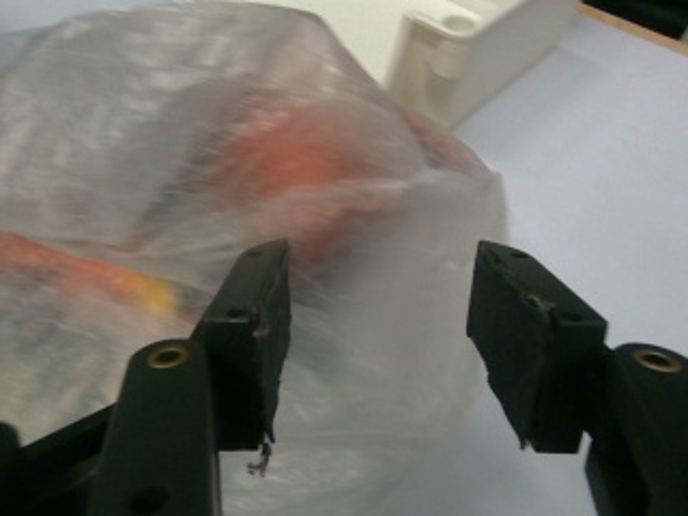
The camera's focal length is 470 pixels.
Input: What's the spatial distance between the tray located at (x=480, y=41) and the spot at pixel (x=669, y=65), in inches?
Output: 8.3
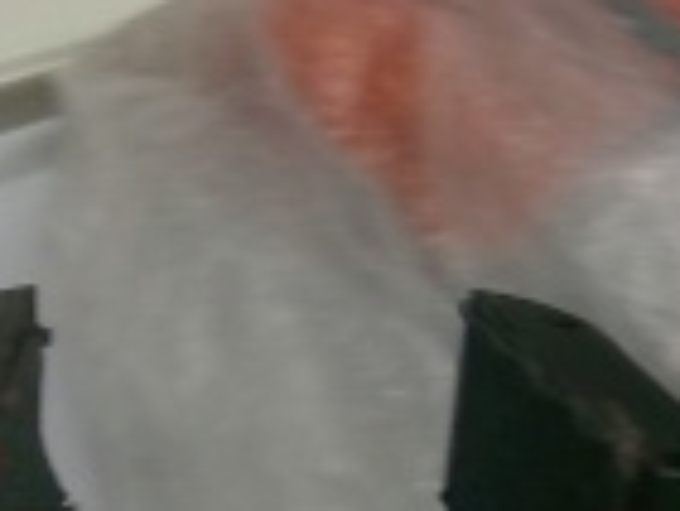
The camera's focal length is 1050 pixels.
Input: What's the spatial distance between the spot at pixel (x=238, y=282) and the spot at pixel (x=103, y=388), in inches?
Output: 1.6
